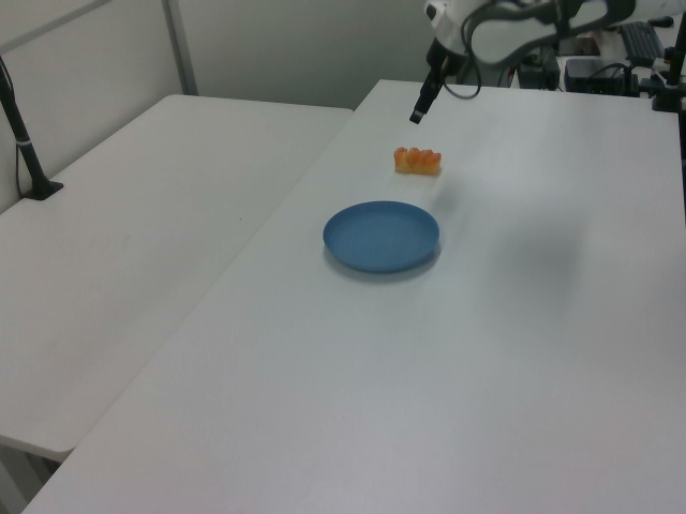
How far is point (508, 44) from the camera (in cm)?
101.4
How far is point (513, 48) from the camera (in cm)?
101.7
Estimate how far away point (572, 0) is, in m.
0.947
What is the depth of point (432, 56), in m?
1.210
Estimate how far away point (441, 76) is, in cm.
122.2
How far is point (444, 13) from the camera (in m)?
1.156
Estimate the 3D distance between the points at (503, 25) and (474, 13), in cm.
12.4
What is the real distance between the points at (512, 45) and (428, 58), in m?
0.237
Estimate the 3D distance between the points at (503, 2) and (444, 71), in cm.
19.7
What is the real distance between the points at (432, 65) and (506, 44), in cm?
22.2
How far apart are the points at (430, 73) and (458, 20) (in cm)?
13.4
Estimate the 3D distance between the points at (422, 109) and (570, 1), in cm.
35.6
